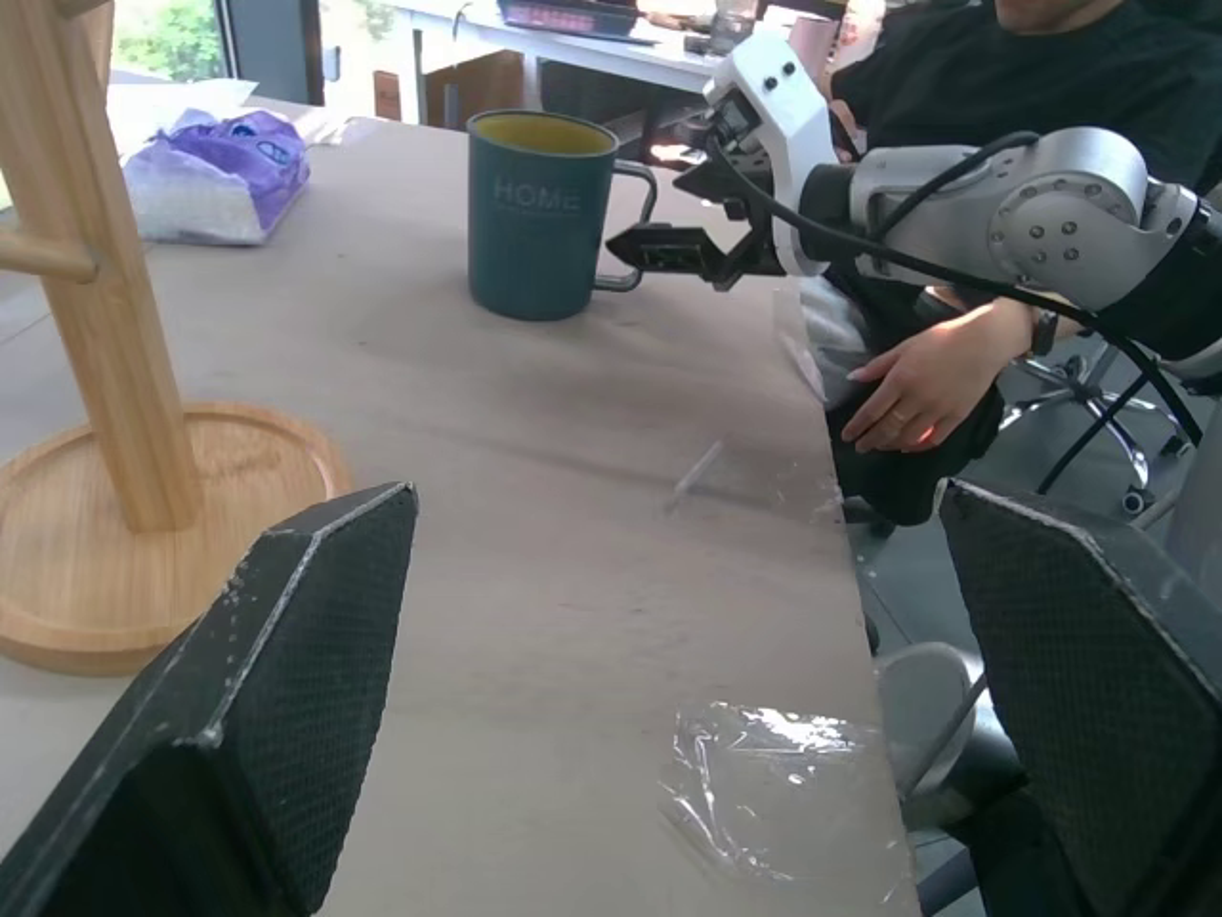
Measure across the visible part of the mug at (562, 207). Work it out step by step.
Physical size ≈ 10.9 cm
Edge pixels: (562, 117), (562, 318)
Apparent size = 318 - 117 = 201 px
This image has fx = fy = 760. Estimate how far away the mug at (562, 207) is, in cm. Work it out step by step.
Distance = focal length * physical size / apparent size = 760 * 10.9 / 201 = 41.2 cm
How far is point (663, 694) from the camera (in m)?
0.24
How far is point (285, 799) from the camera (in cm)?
6.4
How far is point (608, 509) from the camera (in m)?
0.31
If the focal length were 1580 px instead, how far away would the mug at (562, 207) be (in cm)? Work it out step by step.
Distance = focal length * physical size / apparent size = 1580 * 10.9 / 201 = 85.7 cm
